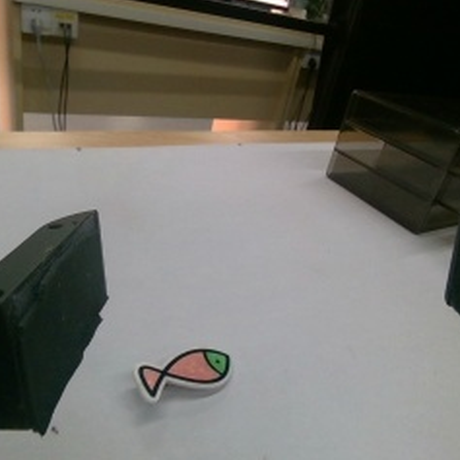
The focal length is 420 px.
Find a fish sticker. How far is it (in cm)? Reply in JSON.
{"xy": [197, 369], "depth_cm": 20.8}
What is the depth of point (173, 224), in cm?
33.9
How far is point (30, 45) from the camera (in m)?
1.390
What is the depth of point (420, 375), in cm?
24.5
